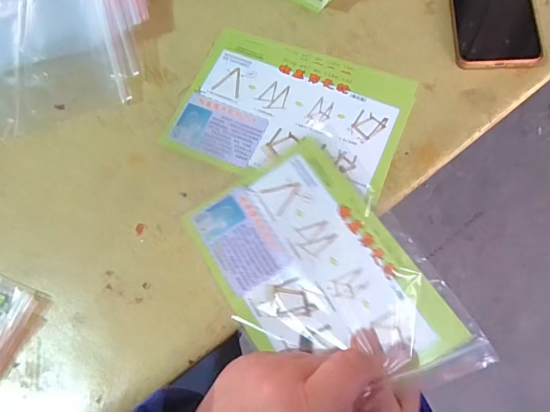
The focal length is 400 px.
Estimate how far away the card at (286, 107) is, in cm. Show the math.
Opposite edges: (189, 89), (397, 146)
Physical size ~ 21.0 cm
Size in the image = sqrt((397 - 189)**2 + (146 - 89)**2) = 216 px
Depth = focal length * physical size / size in the image = 400 * 21.0 / 216 = 38.9 cm
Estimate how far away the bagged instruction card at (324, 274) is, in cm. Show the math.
Opposite edges: (268, 166), (444, 381)
Physical size ~ 21.8 cm
Size in the image = sqrt((444 - 268)**2 + (381 - 166)**2) = 278 px
Depth = focal length * physical size / size in the image = 400 * 21.8 / 278 = 31.4 cm
